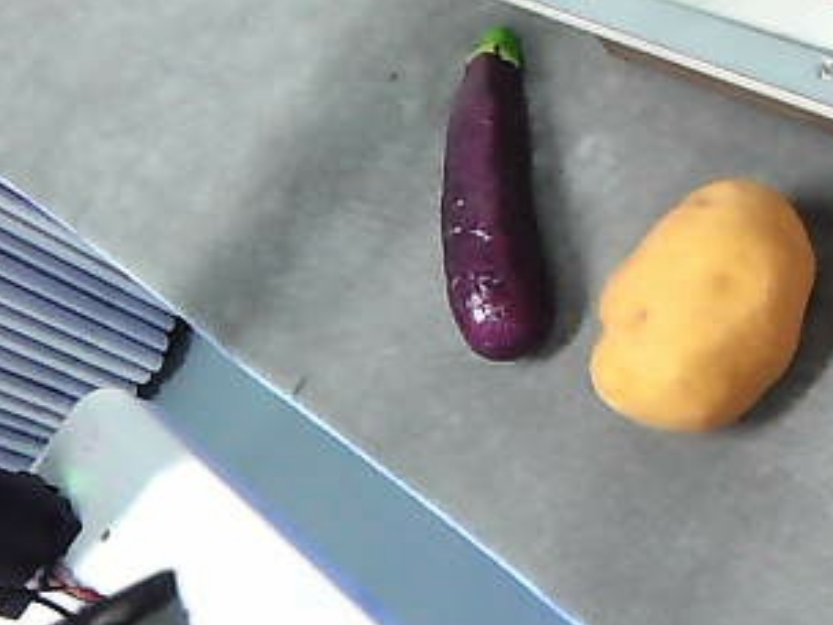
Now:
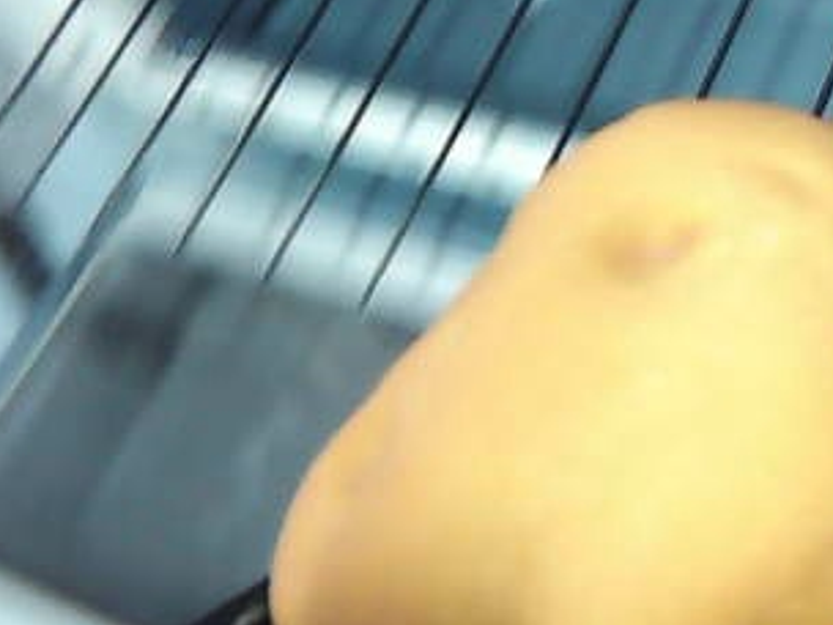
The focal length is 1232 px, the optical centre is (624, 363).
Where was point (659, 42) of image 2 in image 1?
out of view
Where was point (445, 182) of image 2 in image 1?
out of view
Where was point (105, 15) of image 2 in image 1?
out of view
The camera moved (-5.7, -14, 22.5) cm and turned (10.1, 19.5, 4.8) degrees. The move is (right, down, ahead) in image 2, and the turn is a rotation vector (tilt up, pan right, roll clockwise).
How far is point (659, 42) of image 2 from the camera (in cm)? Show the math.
In image 1: out of view, so can't triangulate
Depth ~ 31.5 cm
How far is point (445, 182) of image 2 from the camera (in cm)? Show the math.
In image 1: out of view, so can't triangulate
Depth ~ 31.8 cm
